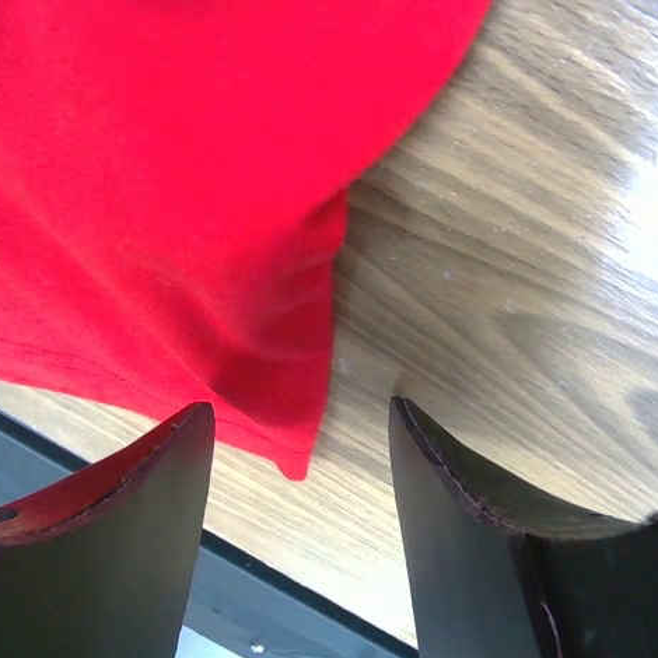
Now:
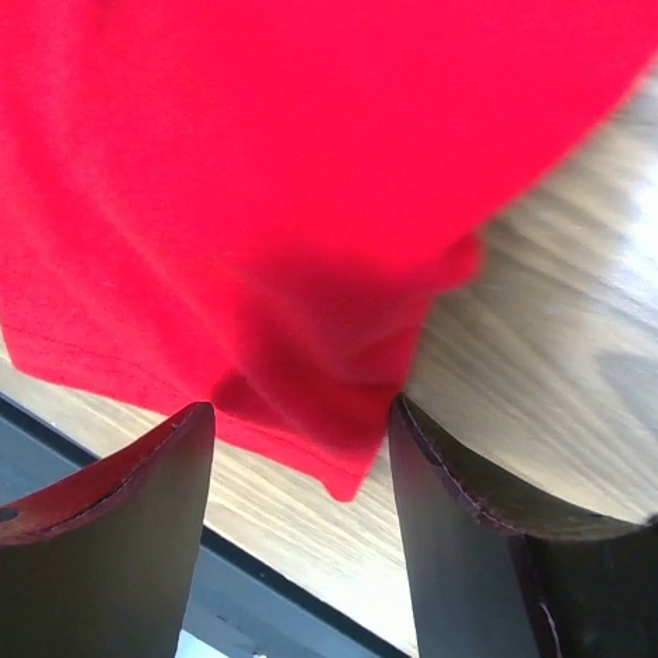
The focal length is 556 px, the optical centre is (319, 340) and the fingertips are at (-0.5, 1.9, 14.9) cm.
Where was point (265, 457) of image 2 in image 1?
[224, 443]
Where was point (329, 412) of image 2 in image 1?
[267, 392]
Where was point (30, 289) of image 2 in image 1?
out of view
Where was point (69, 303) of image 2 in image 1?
[17, 304]
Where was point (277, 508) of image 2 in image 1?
[246, 495]
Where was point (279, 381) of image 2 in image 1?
[211, 364]
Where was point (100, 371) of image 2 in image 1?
[57, 369]
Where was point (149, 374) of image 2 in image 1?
[102, 369]
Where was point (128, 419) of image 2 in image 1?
[97, 416]
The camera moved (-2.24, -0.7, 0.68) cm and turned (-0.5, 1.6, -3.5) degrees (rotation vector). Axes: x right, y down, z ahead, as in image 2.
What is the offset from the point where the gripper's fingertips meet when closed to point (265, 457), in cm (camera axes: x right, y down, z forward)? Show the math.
Match in image 1: (224, 443)
Lens distortion: small
Corrected for the turn = (224, 443) rotated by (0.5, -1.6, 3.5) degrees = (202, 432)
Disparity in x = 202 - 265 = -63 px
Pixels from centre = 202 - 319 = -117 px
Depth = (focal length * move right - pixels from centre * move ahead) / disparity = (556 * (-2.24) - (-117) * 0.68) / (-63) = (-1245.44 - (-79.56)) / (-63) = -1165.88 / (-63) = 18.5 cm
Right of the camera = (x - centre x) * depth / focal length = (265 - 319) * 18.5 / 556 = -1.8 cm
Down from the camera = (y - centre y) * depth / focal length = (457 - 340) * 18.5 / 556 = 3.9 cm
Offset = (right, down, depth) - fingertips = (-1.8, 3.9, 18.5) - (-0.5, 1.9, 14.9) = (-1.3, 2.0, 3.6) cm
Would closing now pinch that exact spot? no
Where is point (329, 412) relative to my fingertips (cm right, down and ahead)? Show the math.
Match in image 1: (267, 392)
Lens distortion: small
Corrected for the turn = (267, 392) rotated by (0.5, -1.6, 3.5) degrees = (248, 384)
Disparity in x = 248 - 329 = -81 px
Pixels from centre = 248 - 319 = -71 px
Depth = (focal length * move right - pixels from centre * move ahead) / disparity = (556 * (-2.24) - (-71) * 0.68) / (-81) = (-1245.44 - (-48.28)) / (-81) = -1197.16 / (-81) = 14.8 cm
Right of the camera = (x - centre x) * depth / focal length = (329 - 319) * 14.8 / 556 = 0.3 cm
Down from the camera = (y - centre y) * depth / focal length = (412 - 340) * 14.8 / 556 = 1.9 cm
Offset = (right, down, depth) - fingertips = (0.3, 1.9, 14.8) - (-0.5, 1.9, 14.9) = (0.8, 0.0, -0.1) cm
Would closing now pinch that exact spot? yes
